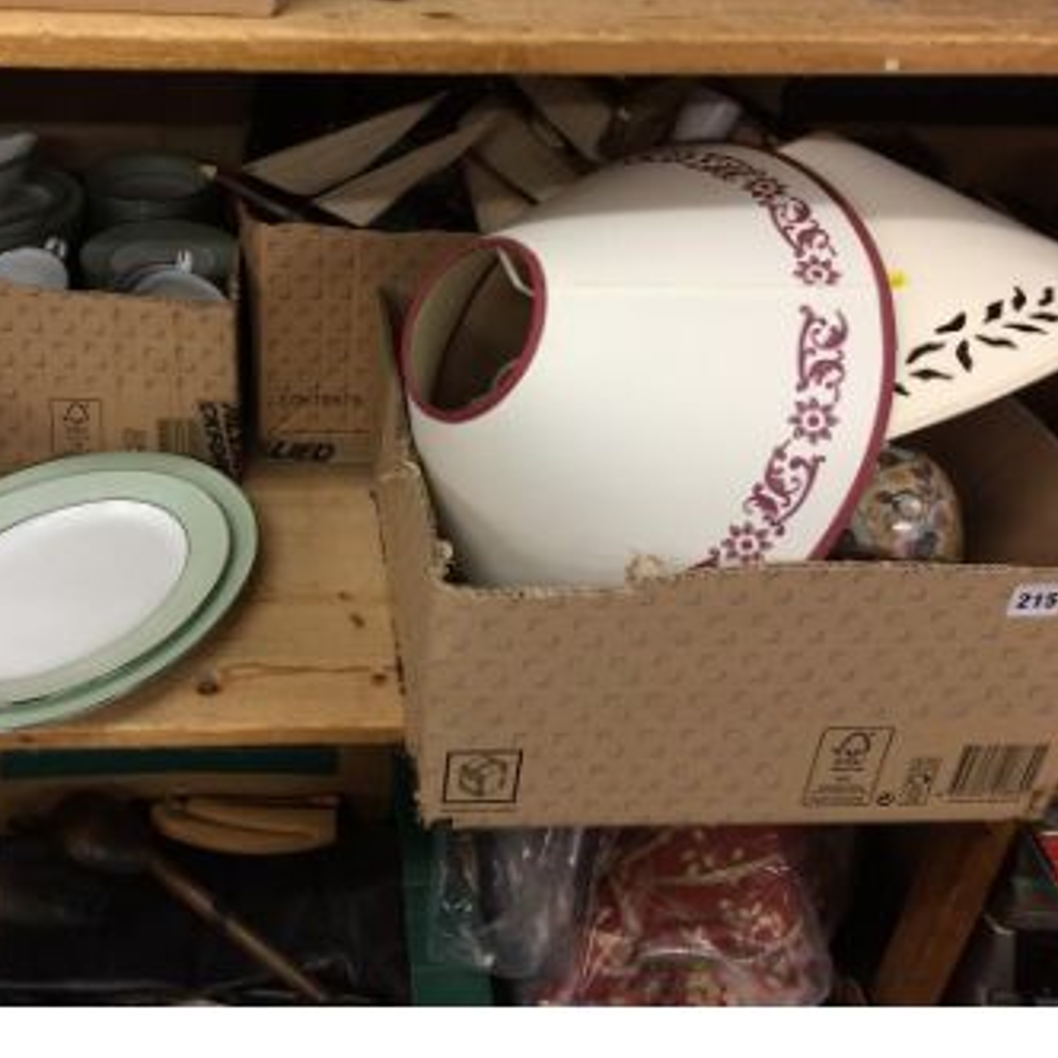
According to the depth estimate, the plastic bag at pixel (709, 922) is 4.5 feet from the camera.
